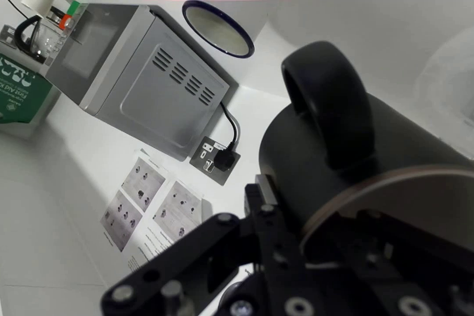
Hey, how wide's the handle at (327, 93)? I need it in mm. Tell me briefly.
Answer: A grasp on the handle at (327, 93) requires a jaw opening of about 22 mm.
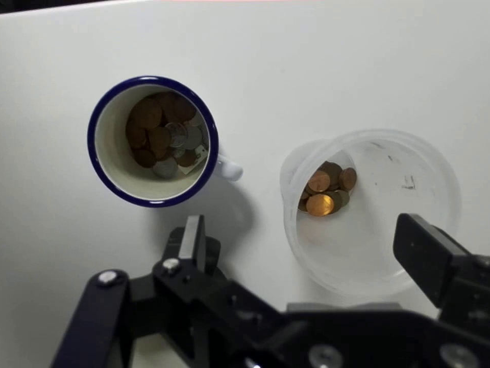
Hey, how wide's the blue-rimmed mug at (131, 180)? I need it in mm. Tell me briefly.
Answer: A grasp on the blue-rimmed mug at (131, 180) requires a jaw opening of about 89 mm.
